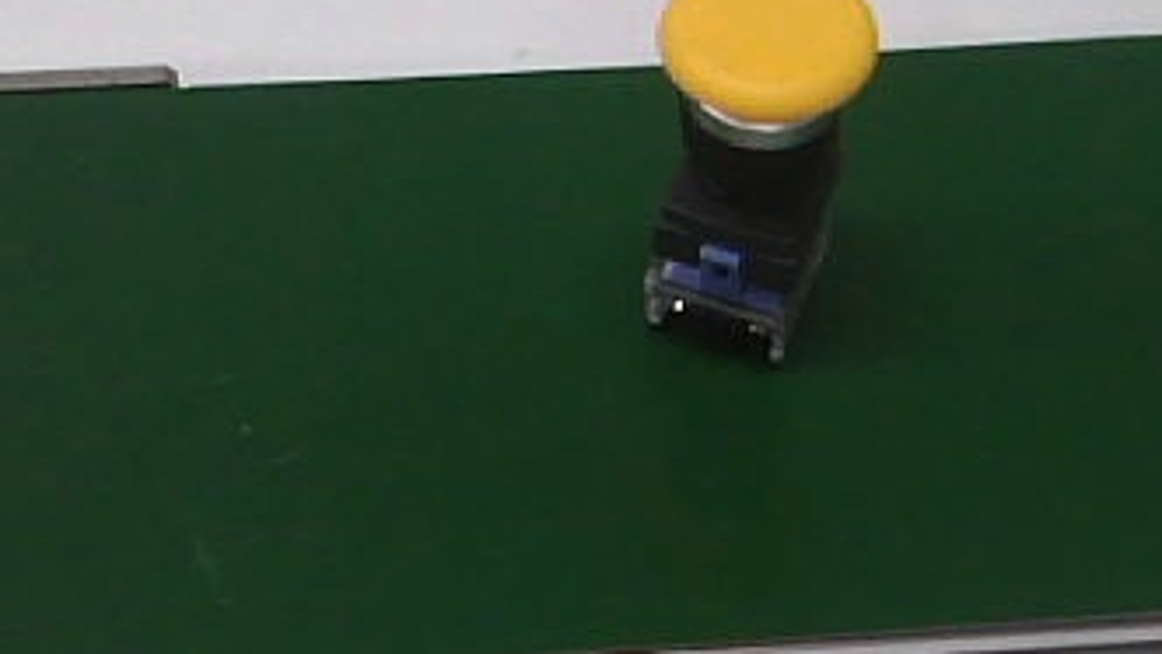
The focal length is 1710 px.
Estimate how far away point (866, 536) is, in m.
0.327
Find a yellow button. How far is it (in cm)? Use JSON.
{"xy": [768, 33], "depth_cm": 28.9}
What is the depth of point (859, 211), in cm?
37.0
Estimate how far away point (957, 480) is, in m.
0.333
